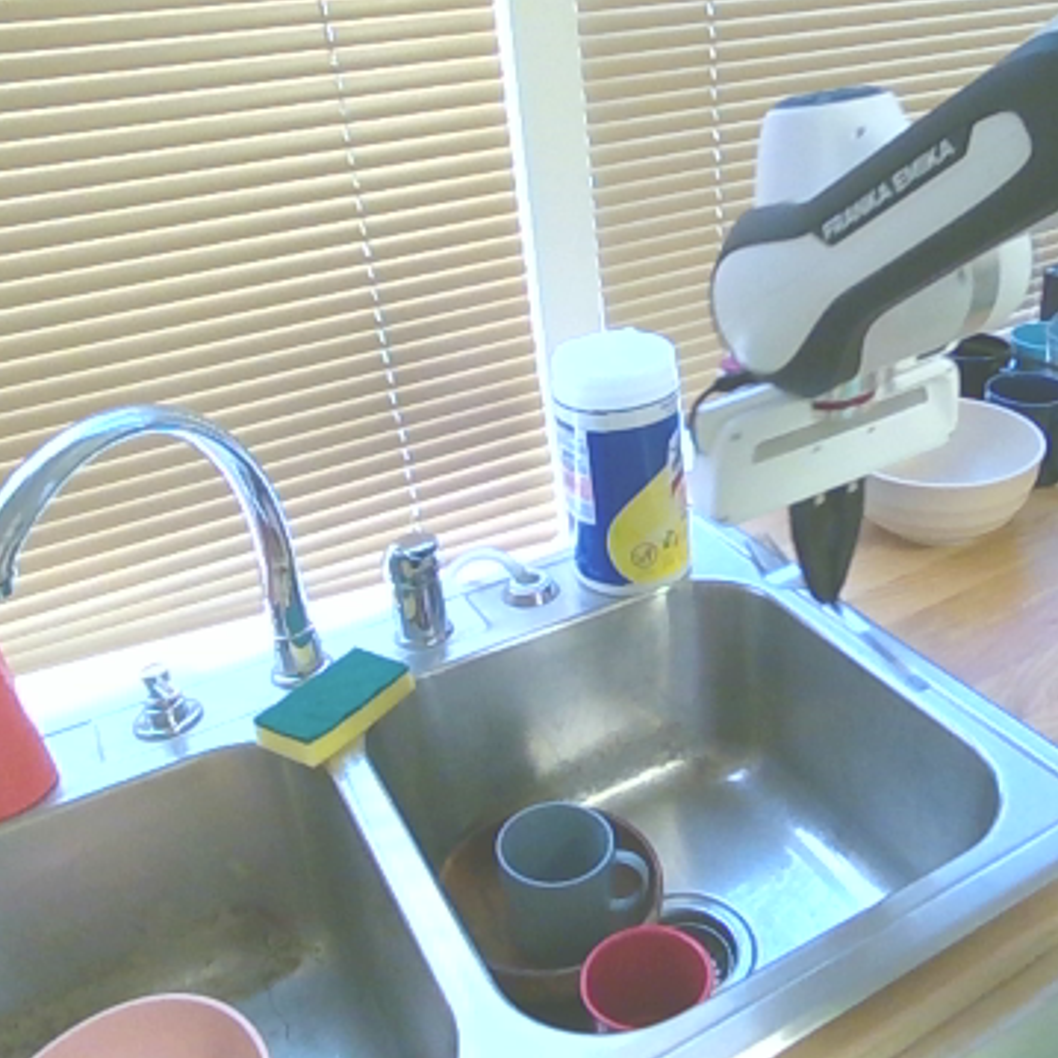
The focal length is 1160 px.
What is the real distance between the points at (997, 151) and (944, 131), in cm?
2.8
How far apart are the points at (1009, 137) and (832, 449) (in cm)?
32.5
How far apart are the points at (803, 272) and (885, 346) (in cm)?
5.9
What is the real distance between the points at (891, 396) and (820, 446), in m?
0.063
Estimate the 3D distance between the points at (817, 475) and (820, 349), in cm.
21.0
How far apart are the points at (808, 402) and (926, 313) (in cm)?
15.9
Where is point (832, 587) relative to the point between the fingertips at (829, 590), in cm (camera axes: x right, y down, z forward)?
0.0, -0.4, -1.5
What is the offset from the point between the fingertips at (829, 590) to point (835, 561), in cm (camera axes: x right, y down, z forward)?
0.1, -2.4, -2.3
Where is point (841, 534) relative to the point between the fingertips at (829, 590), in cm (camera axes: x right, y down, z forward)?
0.4, -4.3, -3.0
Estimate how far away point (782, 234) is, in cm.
56.8
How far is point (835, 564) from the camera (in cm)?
81.3
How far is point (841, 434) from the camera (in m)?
0.761
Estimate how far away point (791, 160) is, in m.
0.665
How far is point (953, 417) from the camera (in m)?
0.807
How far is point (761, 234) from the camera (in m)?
0.581
